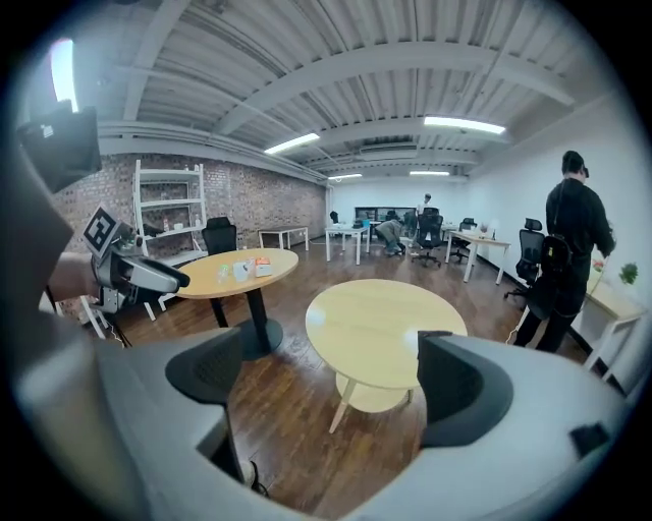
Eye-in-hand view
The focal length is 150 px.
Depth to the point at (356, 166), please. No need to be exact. I'd estimate 539 cm.
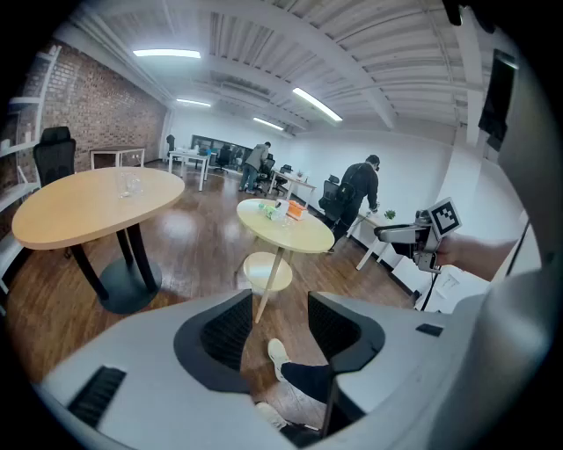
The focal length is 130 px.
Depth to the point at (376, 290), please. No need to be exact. I'd estimate 149 cm.
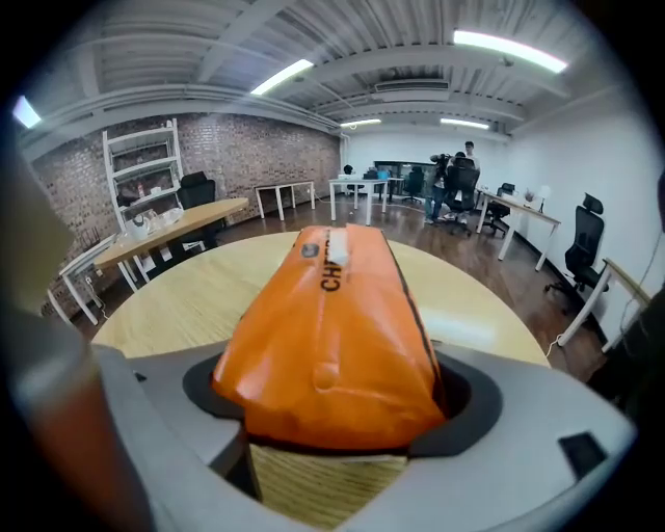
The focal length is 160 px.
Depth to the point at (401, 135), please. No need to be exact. I'd estimate 395 cm.
